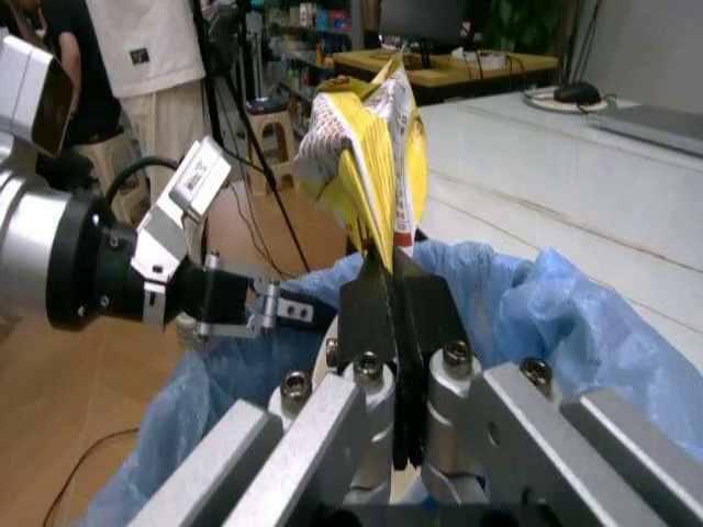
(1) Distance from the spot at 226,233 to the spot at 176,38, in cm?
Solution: Best guess: 127.2 cm.
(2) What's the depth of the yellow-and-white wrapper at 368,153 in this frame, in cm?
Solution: 13.5 cm from the camera.
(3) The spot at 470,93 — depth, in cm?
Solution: Depth: 155.3 cm.
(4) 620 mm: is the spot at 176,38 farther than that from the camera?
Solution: Yes.
